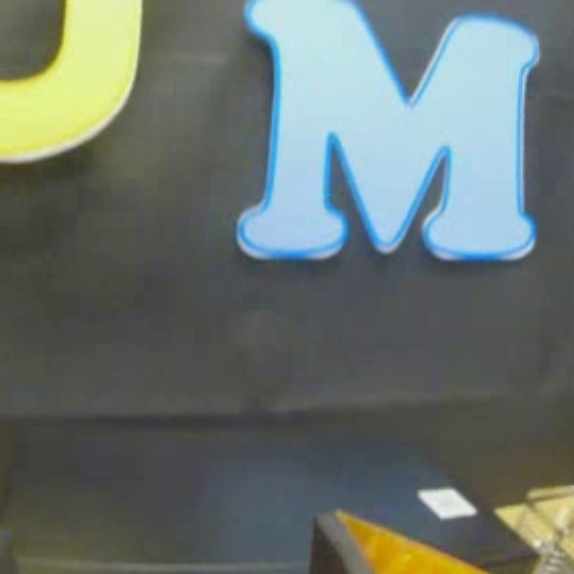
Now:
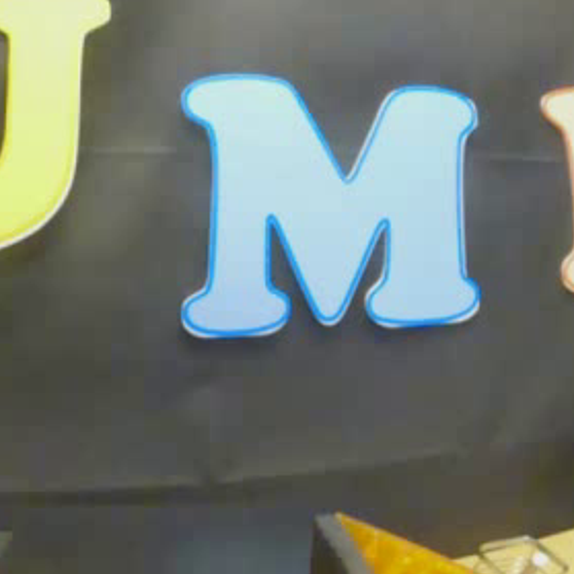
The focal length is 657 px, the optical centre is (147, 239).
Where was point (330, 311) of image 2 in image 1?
[387, 237]
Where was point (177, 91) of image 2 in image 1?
[241, 4]
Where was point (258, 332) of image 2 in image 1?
[314, 254]
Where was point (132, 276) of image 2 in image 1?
[187, 191]
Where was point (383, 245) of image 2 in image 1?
[443, 173]
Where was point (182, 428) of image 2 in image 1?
[231, 354]
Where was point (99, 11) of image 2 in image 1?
out of view
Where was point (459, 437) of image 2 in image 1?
[509, 379]
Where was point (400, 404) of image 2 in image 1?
[453, 339]
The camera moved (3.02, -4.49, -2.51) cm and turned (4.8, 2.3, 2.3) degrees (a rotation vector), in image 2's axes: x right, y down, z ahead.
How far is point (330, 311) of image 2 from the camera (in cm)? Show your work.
In image 1: (387, 237)
Lens distortion: too large to triangulate
Estimated depth ≈ 69.9 cm
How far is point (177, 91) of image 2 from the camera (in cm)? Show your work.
In image 1: (241, 4)
Lens distortion: too large to triangulate
Estimated depth ≈ 71.0 cm
